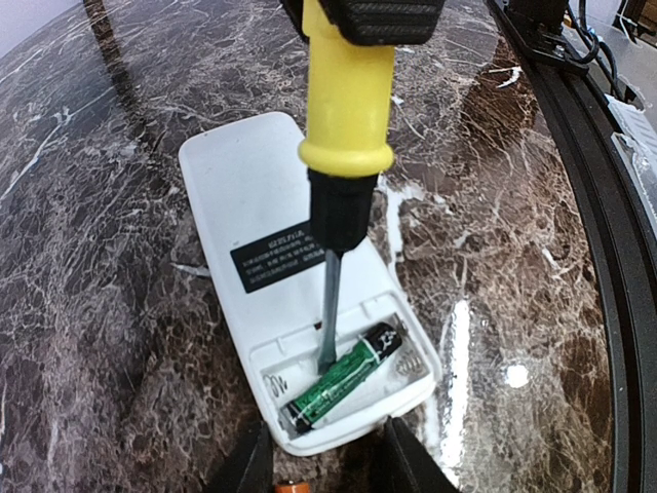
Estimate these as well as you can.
Question: After exchanging the positions of the yellow-handled screwdriver at <349, 92> and the remote control at <278, 196>, would the camera see the remote control at <278, 196> as the nearer of the two?
Answer: Yes.

Question: If a background remover erased everything farther away than the nearer of the yellow-handled screwdriver at <349, 92> and the remote control at <278, 196>, would the yellow-handled screwdriver at <349, 92> survive?
Answer: Yes.

